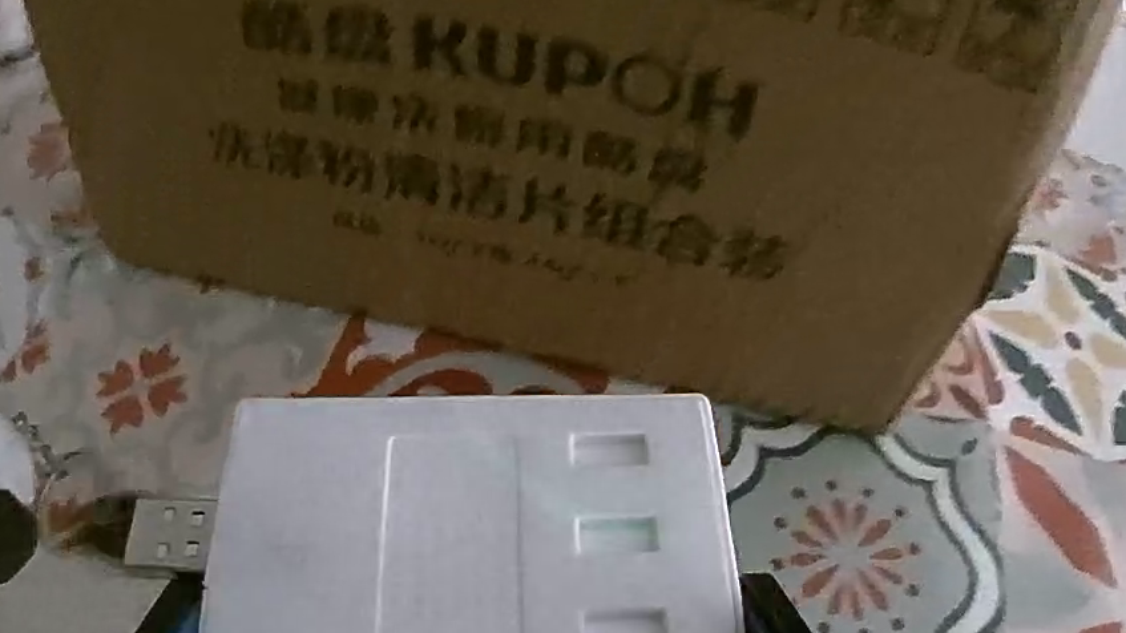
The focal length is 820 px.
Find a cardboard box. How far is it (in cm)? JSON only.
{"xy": [563, 57], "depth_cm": 14.1}
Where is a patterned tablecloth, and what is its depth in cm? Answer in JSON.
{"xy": [1121, 523], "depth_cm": 17.8}
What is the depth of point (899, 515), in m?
0.184
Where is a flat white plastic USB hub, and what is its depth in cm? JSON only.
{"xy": [476, 556], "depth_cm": 10.8}
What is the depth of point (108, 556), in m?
0.176
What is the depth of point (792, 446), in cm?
19.7
